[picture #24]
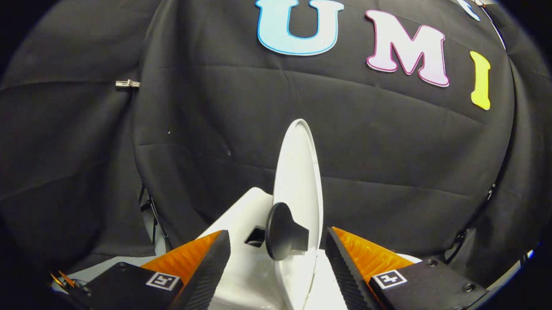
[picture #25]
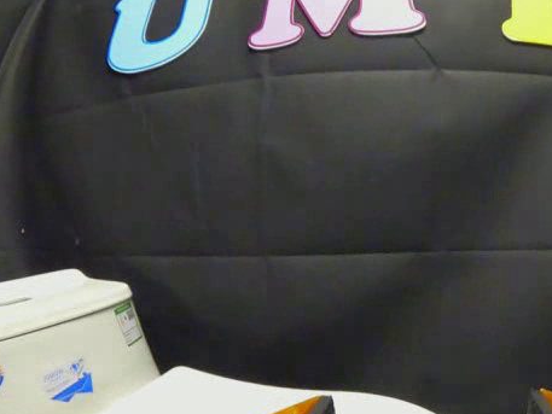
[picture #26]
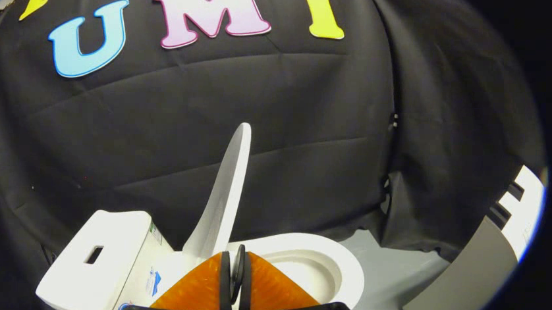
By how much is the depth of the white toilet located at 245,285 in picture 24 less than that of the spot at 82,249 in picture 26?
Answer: 0.051 m
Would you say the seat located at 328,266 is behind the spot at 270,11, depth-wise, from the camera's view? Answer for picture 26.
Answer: no
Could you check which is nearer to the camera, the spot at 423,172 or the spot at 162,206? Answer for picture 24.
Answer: the spot at 423,172
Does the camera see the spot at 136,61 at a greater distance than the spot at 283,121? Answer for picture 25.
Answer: yes
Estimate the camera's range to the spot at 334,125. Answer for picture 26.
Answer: 0.824 m
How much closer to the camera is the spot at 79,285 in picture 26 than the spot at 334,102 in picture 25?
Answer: 0.533 m
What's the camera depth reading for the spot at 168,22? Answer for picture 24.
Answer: 0.599 m
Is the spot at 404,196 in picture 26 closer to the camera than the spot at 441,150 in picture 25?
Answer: no
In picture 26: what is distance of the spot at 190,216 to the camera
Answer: 0.747 m
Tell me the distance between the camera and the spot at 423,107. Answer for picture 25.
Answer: 0.667 m
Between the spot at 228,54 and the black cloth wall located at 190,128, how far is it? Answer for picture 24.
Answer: 0.375 m
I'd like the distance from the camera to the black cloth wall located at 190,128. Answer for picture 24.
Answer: 0.766 m
